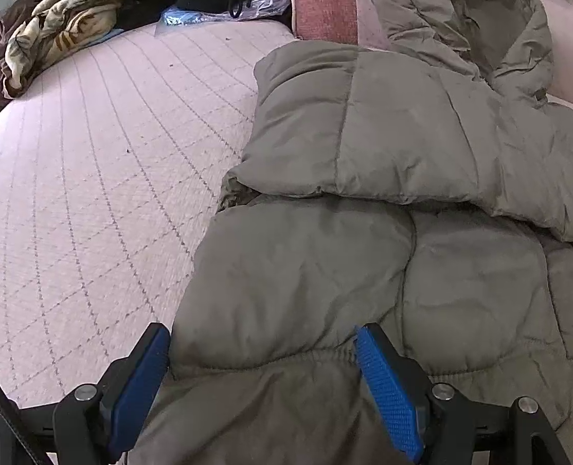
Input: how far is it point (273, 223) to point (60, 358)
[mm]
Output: Approx. 141 millimetres.
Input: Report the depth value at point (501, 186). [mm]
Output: Approx. 135 millimetres.
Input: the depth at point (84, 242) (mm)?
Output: Approx. 185 millimetres.
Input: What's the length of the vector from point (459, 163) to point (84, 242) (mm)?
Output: Approx. 232 millimetres.
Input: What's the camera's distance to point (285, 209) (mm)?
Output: Approx. 153 millimetres.
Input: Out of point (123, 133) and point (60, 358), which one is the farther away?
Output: Point (123, 133).
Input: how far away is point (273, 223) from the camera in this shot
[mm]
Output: Approx. 147 millimetres.
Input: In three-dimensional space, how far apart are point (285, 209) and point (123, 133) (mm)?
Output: Approx. 211 millimetres.
